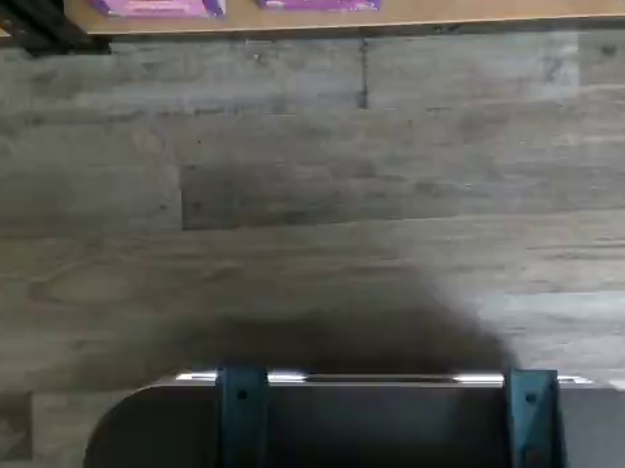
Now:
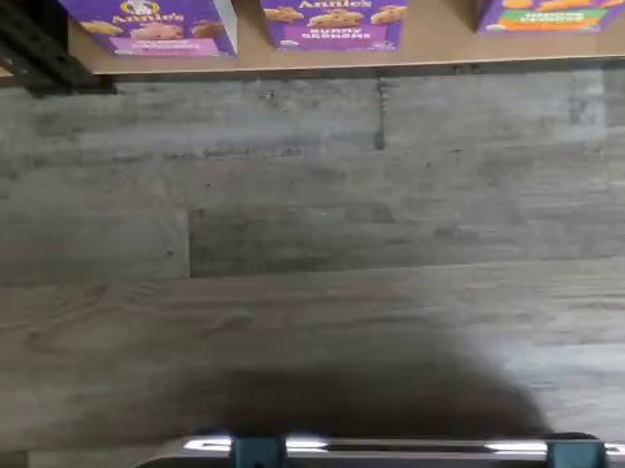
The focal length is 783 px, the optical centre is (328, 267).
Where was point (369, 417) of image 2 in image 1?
[353, 362]
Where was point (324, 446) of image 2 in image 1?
[304, 378]
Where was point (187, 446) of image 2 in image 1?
[177, 378]
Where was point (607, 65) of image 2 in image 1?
[581, 26]
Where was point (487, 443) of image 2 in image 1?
[454, 376]
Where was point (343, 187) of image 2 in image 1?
[328, 143]
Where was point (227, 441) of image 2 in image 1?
[214, 373]
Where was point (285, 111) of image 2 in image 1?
[272, 70]
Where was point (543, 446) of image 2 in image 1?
[501, 375]
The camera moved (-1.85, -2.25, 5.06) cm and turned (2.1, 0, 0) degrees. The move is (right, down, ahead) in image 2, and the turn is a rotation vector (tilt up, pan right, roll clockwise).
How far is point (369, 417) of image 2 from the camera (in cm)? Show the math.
Same point in image 1: (353, 362)
Lens distortion: small
With the camera's turn undone = (353, 362) rotated by (-2.1, 0, 0) degrees = (353, 391)
Parallax in y = 391 - 417 = -26 px
Pixels from centre = 391 - 267 = 124 px
Depth = (focal length × move down - pixels from centre × move ahead) / parallax = (783 × (-2.25) - 124 × 5.06) / (-26) = (-1761.75 - 627.44) / (-26) = -2389.19 / (-26) = 91.9 cm
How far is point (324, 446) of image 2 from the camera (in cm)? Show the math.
Same point in image 1: (304, 378)
Lens distortion: small
With the camera's turn undone = (304, 378) rotated by (-2.1, 0, 0) degrees = (304, 407)
Parallax in y = 407 - 446 = -39 px
Pixels from centre = 407 - 267 = 140 px
Depth = (focal length × move down - pixels from centre × move ahead) / parallax = (783 × (-2.25) - 140 × 5.06) / (-39) = (-1761.75 - 708.4) / (-39) = -2470.15 / (-39) = 63.3 cm
